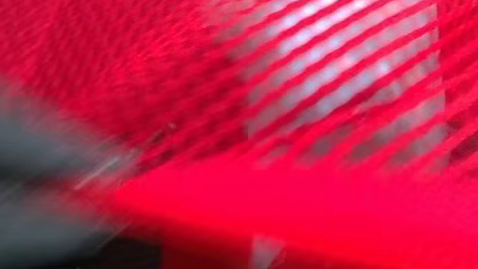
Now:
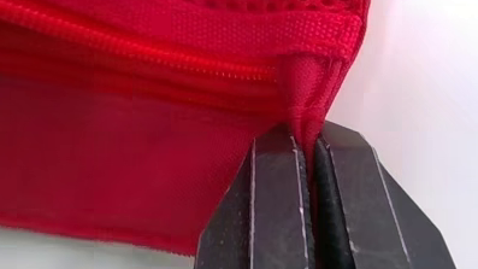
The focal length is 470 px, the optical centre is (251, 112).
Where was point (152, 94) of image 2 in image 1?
out of view
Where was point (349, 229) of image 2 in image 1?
out of view
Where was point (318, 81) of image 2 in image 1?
out of view
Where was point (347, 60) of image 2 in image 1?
out of view
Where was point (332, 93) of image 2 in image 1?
out of view
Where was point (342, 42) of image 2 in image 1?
out of view
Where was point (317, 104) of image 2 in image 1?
out of view
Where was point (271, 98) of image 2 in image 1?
out of view
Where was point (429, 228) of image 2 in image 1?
on the gripper
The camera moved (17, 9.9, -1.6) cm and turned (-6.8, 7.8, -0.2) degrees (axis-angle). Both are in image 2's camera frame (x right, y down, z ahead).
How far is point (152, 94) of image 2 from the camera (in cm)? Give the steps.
Match in image 1: out of view, so can't triangulate
Depth ≈ 10.7 cm
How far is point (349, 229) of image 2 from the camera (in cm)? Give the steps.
Match in image 1: out of view, so can't triangulate
Depth ≈ 6.3 cm
